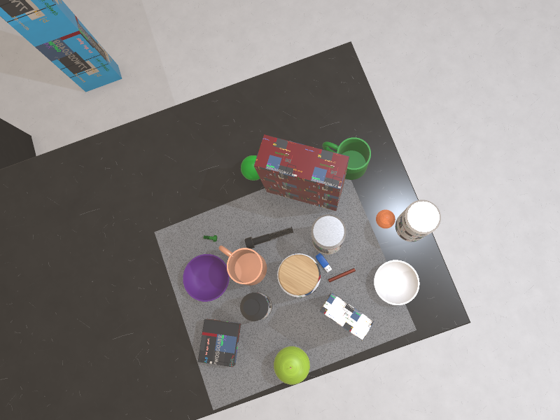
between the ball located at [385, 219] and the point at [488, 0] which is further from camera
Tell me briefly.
The farther one is the point at [488, 0].
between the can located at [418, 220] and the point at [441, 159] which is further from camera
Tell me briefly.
The farther one is the point at [441, 159].
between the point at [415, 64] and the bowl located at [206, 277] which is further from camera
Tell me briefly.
The farther one is the point at [415, 64].
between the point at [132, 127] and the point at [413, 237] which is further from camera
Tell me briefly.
The farther one is the point at [132, 127].
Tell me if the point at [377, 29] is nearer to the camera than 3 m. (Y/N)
Y.
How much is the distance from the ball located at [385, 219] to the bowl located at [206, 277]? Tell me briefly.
It comes to 0.40 m.
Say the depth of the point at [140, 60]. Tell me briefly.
2.06 m, roughly.
